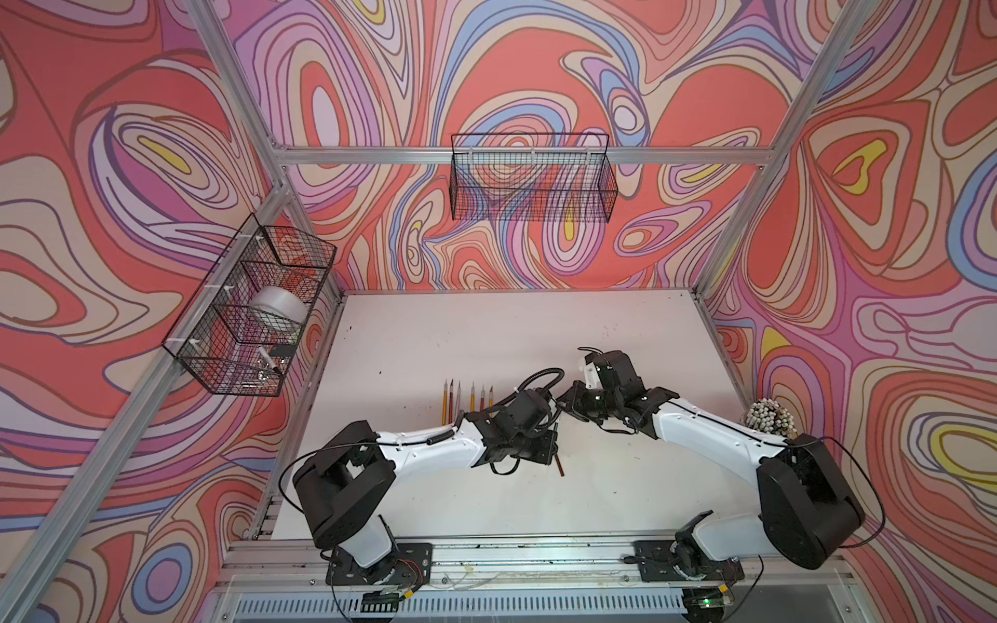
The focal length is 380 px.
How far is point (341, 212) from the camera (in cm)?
104.4
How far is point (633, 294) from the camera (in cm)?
124.1
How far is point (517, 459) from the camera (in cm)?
73.7
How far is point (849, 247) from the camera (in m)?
0.728
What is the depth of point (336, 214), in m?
1.047
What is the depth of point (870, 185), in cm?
69.2
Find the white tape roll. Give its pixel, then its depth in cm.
(277, 305), 75.7 cm
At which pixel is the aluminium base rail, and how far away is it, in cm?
(570, 573), 74.1 cm
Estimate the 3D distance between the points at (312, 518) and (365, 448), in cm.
9.2
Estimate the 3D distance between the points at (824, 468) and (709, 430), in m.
0.126
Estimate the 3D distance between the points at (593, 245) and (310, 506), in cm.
97.6
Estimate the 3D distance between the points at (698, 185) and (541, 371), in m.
0.721
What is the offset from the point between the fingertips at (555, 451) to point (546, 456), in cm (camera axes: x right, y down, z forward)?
-3.2, -2.2, -9.9
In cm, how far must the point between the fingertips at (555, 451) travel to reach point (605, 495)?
15.0
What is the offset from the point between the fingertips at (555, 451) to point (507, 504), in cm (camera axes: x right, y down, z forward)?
-10.6, 11.1, -1.1
